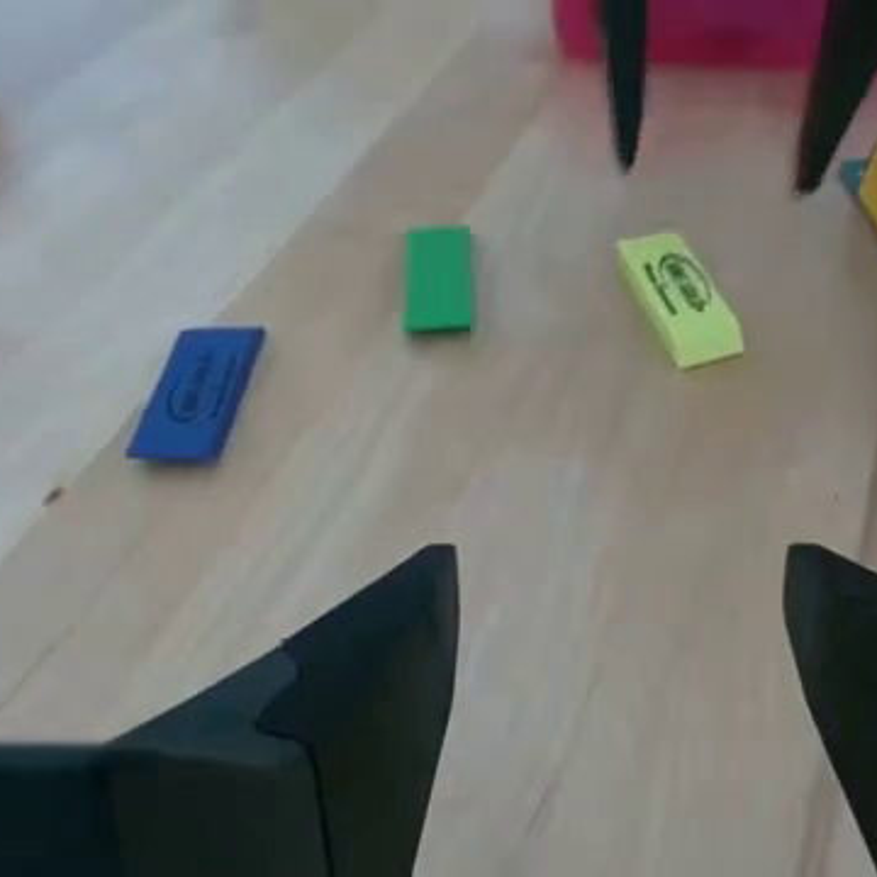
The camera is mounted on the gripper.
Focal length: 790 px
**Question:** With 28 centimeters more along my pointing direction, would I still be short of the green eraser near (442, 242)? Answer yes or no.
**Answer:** no

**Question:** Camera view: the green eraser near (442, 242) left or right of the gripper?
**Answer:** Hmm, left.

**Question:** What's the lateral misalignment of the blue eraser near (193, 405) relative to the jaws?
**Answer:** 4.1 inches left, more or less.

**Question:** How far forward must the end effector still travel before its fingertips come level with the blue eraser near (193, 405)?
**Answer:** 3.8 inches.

